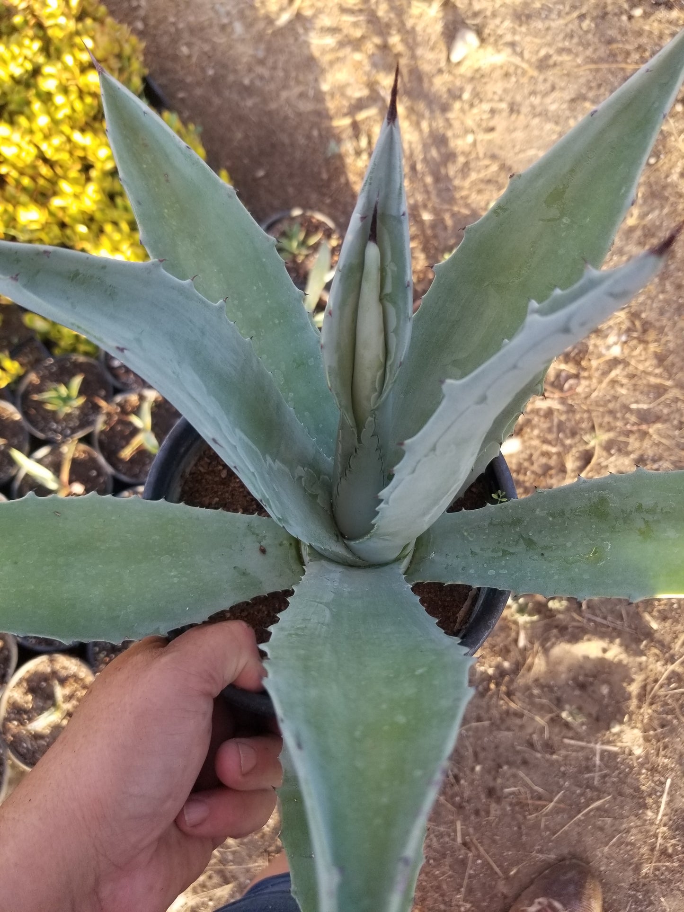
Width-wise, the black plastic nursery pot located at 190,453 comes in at 159 millimeters.
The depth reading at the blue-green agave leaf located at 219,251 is 357 millimeters.
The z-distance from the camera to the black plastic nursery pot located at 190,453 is 430 millimeters.
